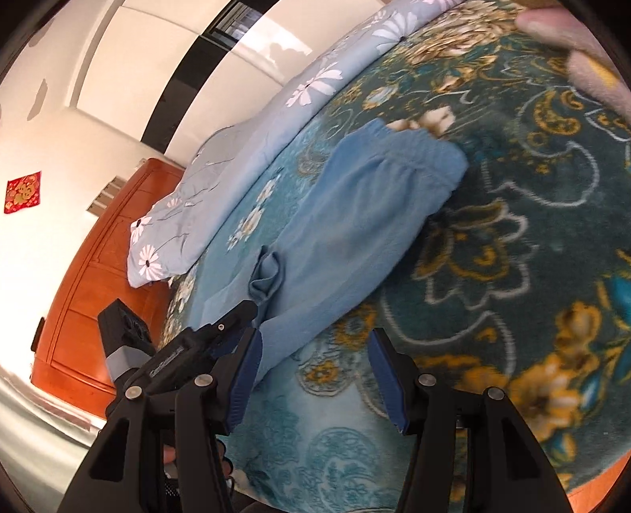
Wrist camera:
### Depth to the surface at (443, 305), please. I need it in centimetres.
12.6cm

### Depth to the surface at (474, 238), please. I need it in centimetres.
12.4cm

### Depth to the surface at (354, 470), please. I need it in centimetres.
11.0cm

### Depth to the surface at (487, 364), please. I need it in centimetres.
9.1cm

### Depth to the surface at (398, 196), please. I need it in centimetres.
13.1cm

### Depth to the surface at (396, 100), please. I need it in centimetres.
26.9cm

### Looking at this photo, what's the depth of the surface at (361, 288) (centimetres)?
15.5cm

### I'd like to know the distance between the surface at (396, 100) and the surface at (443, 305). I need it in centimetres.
28.0cm

